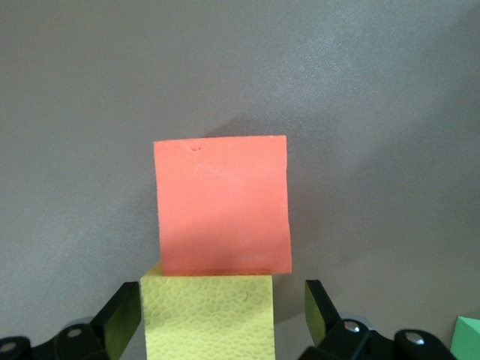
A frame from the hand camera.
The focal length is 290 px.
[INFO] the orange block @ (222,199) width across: 5.8 centimetres
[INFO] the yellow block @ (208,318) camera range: 13.1 centimetres
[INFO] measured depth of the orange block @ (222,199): 12.8 centimetres
